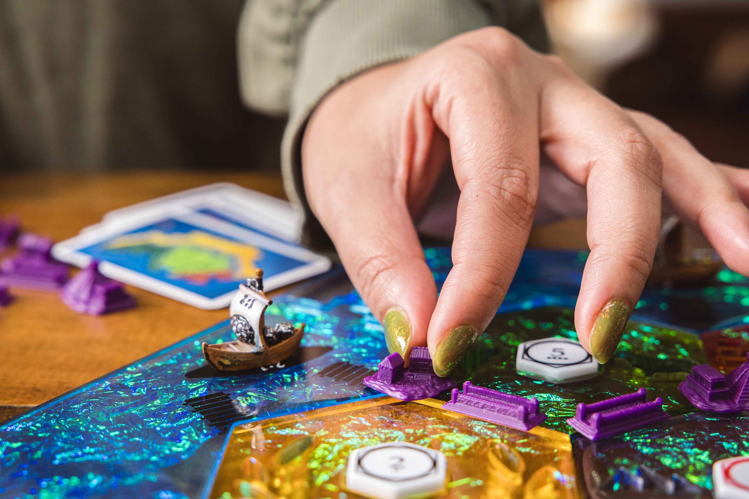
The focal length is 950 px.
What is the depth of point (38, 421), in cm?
21.9
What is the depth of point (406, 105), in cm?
27.8
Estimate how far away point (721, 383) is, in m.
0.222
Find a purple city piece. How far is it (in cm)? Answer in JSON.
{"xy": [496, 407], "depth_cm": 21.5}
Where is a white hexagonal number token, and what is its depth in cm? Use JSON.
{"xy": [555, 360], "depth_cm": 23.9}
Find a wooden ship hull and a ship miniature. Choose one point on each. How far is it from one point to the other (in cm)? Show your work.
Wooden ship hull: pixel (250, 358), depth ≈ 23.7 cm
Ship miniature: pixel (253, 333), depth ≈ 23.8 cm
Gap across the image ≈ 0.6 cm
Depth gap = 23.8 − 23.7 = 0.1 cm
Total distance = √(gap across the image² + depth gap²) = √(0.6² + 0.1²) = 0.6 cm
